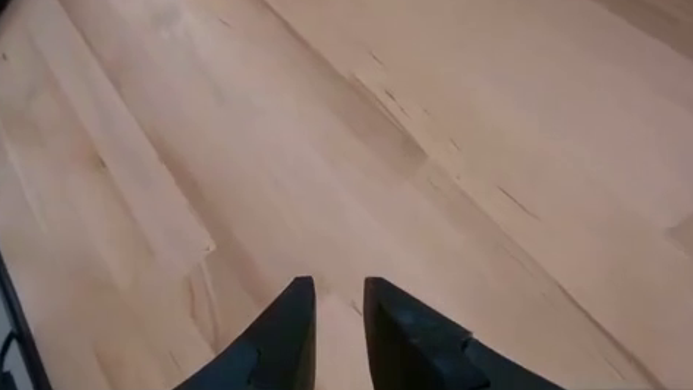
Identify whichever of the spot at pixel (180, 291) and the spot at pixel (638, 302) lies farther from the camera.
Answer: the spot at pixel (180, 291)
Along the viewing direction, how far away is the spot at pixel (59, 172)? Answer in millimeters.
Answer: 408 millimetres
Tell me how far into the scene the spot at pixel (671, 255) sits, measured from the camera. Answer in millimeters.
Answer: 225 millimetres
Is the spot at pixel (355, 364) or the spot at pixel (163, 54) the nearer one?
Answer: the spot at pixel (355, 364)
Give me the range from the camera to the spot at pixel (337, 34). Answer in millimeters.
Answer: 317 millimetres
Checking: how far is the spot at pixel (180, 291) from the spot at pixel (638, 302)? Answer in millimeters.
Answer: 269 millimetres
